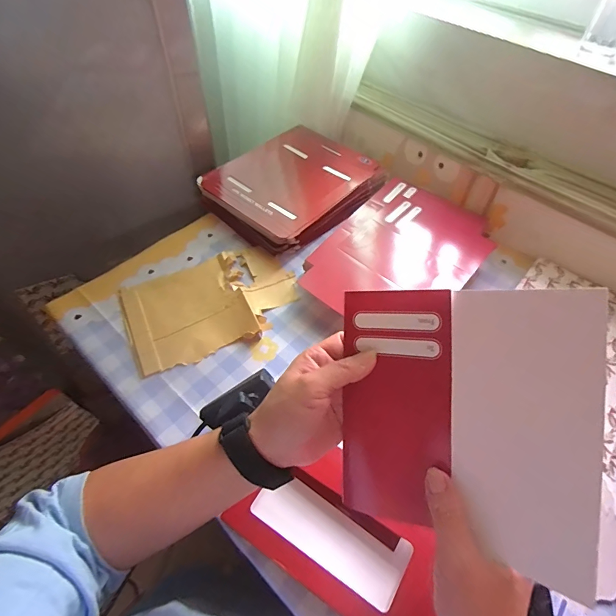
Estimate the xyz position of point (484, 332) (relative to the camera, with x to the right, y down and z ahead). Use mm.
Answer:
(120, 17, 257)

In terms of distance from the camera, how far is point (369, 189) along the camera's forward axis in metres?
0.647

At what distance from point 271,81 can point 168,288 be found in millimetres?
499

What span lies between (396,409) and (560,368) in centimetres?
11.5

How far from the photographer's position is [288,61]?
689 mm

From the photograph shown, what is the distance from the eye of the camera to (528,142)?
644mm

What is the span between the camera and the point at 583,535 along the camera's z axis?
21.0cm

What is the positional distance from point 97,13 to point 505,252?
91.9 centimetres

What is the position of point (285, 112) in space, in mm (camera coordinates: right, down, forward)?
(-47, -398, 773)

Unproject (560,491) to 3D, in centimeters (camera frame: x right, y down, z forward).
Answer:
(14.7, 10.7, 22.1)

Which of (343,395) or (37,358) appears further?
(37,358)

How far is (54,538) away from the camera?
27.2 centimetres

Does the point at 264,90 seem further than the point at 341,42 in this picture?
Yes

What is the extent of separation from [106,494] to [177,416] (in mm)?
131

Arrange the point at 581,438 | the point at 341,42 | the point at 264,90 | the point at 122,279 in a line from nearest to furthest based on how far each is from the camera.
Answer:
1. the point at 581,438
2. the point at 122,279
3. the point at 341,42
4. the point at 264,90

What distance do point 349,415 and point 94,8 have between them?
0.938 metres

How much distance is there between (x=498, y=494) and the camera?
0.799ft

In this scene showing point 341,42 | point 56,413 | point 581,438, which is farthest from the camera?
point 56,413

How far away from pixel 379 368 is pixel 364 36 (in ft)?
1.908

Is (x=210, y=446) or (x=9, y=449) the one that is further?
(x=9, y=449)

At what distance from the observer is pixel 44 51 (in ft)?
2.442

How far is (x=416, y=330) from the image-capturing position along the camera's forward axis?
283mm

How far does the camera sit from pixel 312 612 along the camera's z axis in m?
0.333
